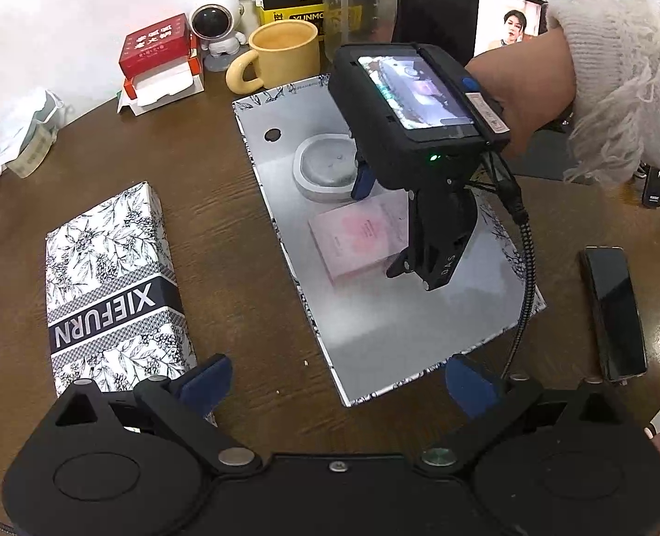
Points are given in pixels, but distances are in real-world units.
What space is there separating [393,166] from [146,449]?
13.8cm

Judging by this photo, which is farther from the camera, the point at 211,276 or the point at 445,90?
the point at 211,276

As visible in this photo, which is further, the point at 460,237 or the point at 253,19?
the point at 253,19

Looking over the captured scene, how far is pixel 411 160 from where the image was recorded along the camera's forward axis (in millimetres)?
141

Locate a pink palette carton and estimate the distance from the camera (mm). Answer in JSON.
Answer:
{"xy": [357, 241], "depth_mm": 329}

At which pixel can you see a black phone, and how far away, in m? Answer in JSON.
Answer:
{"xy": [613, 310], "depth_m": 0.308}

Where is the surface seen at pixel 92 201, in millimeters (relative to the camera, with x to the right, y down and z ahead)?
(-343, -98, 405)

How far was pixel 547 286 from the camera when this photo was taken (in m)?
0.338

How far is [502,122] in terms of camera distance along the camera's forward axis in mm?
151

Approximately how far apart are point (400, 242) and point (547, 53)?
216 millimetres

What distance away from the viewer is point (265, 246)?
0.364 m

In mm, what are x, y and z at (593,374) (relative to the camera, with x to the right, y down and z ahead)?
(300, 121, 295)

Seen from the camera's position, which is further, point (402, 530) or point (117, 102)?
point (117, 102)

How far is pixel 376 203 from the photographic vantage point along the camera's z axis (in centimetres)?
33.8

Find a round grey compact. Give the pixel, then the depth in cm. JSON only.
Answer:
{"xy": [324, 168], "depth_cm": 35.5}

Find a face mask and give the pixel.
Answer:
(37, 124)

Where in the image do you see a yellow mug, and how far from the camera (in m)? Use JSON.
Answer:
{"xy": [283, 55], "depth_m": 0.392}

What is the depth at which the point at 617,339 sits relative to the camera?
29.4 cm

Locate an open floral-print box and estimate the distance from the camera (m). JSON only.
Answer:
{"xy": [400, 329], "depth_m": 0.320}

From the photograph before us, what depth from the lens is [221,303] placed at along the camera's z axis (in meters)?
0.341

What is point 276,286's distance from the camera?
13.63 inches

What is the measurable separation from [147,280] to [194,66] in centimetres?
33.3

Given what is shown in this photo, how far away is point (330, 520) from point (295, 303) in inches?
11.69
